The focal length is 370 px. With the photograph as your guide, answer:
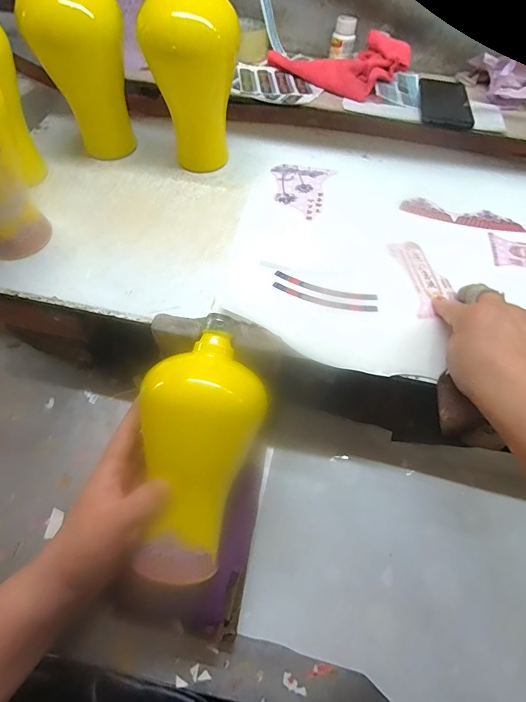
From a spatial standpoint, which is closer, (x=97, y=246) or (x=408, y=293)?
(x=408, y=293)

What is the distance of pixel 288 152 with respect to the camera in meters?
0.533

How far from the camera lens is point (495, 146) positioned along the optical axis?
20.76 inches

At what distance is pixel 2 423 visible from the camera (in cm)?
45.1

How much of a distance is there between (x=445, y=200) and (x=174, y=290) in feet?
1.180

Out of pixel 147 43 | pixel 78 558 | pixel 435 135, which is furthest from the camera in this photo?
pixel 435 135

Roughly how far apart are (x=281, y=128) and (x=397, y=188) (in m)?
0.205

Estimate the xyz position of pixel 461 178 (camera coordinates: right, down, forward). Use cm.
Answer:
(26.3, -22.9, 49.8)

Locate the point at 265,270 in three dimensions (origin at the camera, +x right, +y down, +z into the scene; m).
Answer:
(0.002, -0.088, 0.413)

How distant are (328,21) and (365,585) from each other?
850mm

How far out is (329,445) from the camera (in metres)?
0.438

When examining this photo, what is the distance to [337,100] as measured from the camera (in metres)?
0.581

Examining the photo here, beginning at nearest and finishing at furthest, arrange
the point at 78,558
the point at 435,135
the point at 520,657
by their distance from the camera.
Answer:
the point at 78,558
the point at 520,657
the point at 435,135

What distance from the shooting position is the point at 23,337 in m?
0.491

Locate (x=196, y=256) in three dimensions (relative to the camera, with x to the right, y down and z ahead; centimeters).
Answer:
(-7.6, -10.8, 42.8)

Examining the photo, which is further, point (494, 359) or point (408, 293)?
point (408, 293)

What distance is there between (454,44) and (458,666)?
0.884m

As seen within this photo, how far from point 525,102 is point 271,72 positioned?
1.350 feet

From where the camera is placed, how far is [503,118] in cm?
56.2

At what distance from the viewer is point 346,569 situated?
1.264 ft

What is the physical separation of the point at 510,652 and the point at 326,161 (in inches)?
22.91

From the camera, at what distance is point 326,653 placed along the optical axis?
34.6 centimetres

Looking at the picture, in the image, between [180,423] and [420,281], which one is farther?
[420,281]
